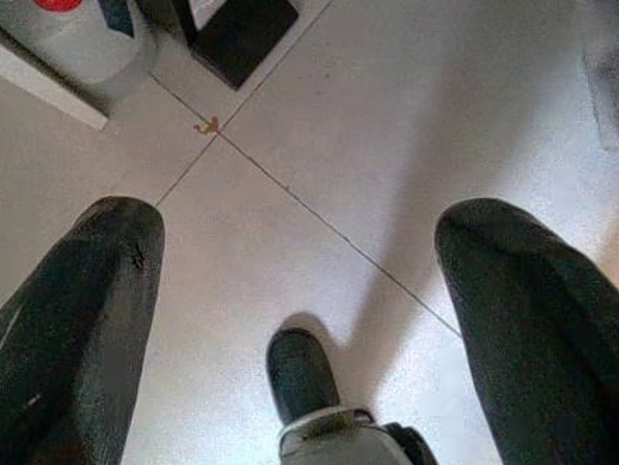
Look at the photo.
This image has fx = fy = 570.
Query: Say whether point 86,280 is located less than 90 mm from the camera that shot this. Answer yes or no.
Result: yes
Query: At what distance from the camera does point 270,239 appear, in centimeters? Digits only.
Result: 67.9
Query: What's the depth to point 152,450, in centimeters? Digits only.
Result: 65.8
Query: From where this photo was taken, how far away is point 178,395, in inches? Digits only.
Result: 26.2
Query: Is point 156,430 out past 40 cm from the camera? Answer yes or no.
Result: yes
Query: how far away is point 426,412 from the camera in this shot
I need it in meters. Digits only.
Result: 0.683
